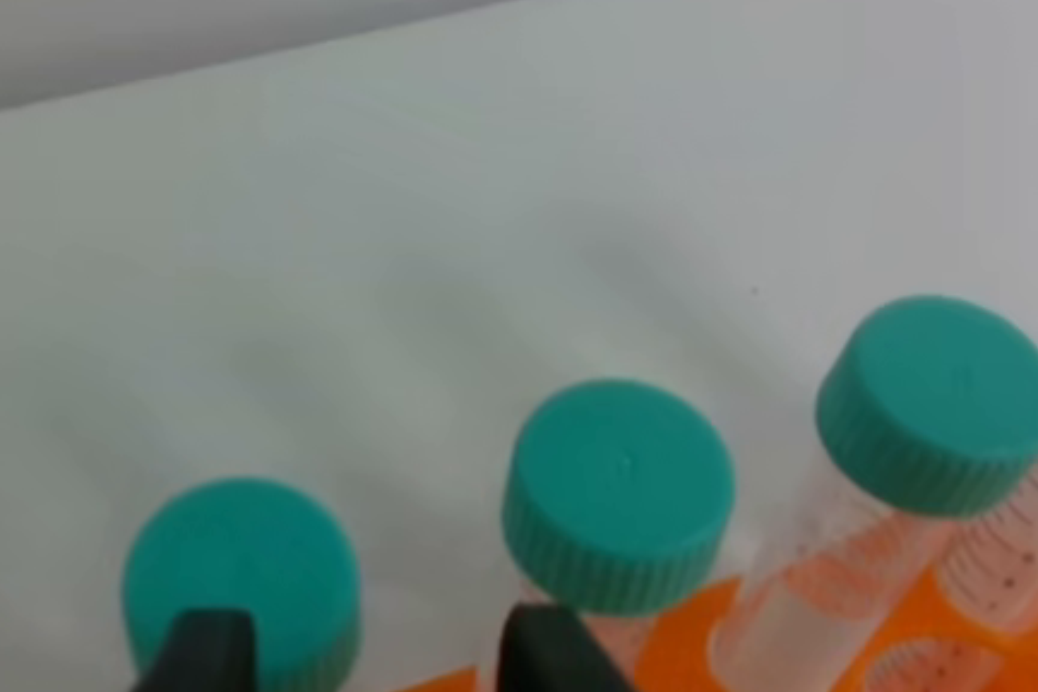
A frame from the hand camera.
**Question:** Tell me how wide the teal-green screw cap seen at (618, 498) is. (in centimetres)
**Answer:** roughly 2cm

